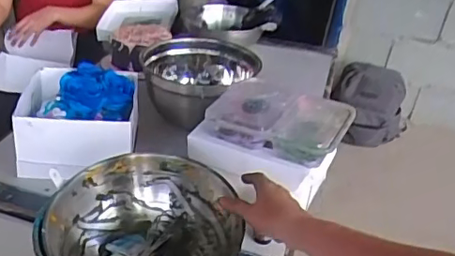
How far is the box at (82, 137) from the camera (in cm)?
100.3
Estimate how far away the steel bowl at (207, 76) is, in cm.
112.2
